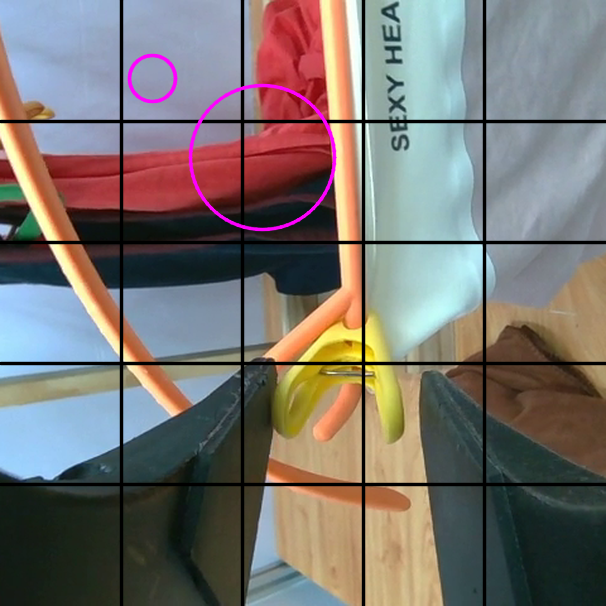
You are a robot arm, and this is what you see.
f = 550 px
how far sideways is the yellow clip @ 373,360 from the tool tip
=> 0.007 m to the right.
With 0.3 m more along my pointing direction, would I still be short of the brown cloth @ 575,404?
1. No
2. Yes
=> 1.
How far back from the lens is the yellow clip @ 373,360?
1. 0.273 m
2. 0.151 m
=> 2.
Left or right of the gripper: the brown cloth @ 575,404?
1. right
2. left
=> 1.
